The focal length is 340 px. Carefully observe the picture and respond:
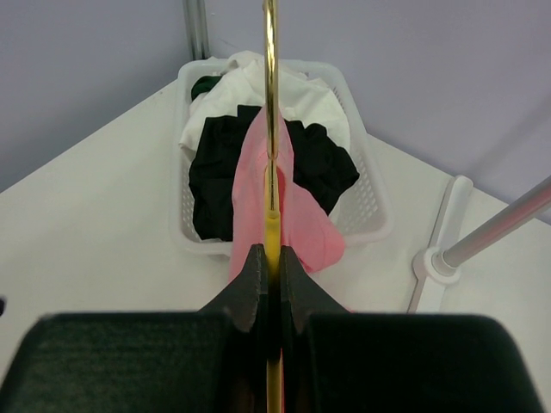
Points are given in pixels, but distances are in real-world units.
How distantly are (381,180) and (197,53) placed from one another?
519mm

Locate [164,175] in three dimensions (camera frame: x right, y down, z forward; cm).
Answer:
(-18.0, -5.5, 53.2)

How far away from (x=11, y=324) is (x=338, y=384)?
0.492 m

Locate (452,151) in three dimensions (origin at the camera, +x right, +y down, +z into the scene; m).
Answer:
(0.294, -0.099, 0.567)

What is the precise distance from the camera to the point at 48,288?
415mm

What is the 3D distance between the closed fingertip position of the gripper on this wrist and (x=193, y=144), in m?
0.315

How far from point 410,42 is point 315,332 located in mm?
554

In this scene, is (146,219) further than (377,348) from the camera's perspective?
Yes

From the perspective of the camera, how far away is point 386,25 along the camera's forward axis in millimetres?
489

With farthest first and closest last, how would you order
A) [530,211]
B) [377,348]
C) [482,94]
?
[482,94] > [530,211] > [377,348]

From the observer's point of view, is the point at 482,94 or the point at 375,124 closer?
the point at 482,94

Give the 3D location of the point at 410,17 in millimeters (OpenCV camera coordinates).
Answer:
(183, -269, 465)

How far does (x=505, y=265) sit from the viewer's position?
499mm

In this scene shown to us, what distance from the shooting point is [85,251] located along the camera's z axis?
44.7 centimetres

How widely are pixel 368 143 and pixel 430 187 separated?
0.583 feet

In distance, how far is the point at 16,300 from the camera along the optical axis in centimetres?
40.3

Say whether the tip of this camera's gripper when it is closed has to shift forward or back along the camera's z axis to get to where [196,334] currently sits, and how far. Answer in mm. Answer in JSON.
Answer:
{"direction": "back", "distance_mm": 117}

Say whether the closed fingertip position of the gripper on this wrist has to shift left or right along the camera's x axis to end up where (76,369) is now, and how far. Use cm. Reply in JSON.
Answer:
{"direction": "left", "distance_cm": 1.7}

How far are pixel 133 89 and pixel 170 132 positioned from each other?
0.490ft

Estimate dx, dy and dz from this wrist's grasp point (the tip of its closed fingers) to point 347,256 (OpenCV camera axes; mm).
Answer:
(99, 47, 333)

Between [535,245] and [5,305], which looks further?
[535,245]

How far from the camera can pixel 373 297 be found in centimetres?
45.2

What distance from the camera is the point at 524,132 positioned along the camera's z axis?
48.1cm

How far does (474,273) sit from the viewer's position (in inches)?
19.15

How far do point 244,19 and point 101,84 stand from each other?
285 mm

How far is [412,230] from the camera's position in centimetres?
52.0

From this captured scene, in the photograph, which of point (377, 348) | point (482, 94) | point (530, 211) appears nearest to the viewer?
point (377, 348)
